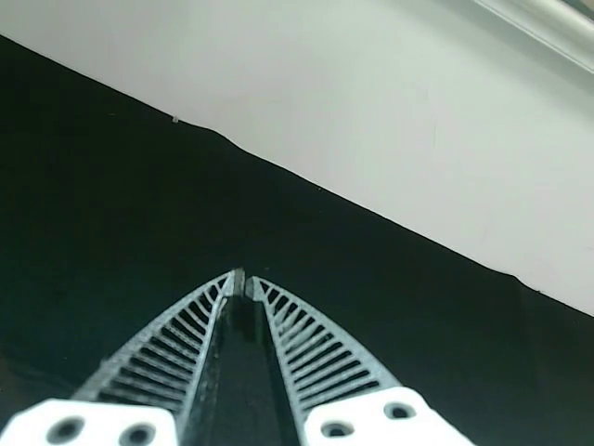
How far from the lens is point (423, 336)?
1.155 feet

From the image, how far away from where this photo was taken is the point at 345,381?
87 millimetres

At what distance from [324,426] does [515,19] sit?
0.38 m

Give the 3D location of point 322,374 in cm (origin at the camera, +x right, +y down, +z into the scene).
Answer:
(0.6, 3.2, 9.0)

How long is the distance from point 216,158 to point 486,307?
0.938ft

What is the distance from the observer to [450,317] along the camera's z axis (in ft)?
1.19

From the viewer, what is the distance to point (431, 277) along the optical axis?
0.40 metres

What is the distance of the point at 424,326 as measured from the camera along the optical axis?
359 millimetres

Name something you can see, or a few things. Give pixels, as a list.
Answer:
- wall (371, 111)

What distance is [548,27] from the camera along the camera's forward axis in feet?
1.13

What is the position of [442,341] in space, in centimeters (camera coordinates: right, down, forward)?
(12.0, 9.7, 34.6)

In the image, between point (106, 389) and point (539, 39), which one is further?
point (539, 39)

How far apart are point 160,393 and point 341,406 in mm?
36

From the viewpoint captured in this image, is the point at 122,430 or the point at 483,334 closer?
the point at 122,430

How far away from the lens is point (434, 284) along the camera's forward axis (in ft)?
1.29

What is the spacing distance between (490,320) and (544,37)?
0.24m

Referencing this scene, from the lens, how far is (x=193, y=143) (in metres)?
0.41
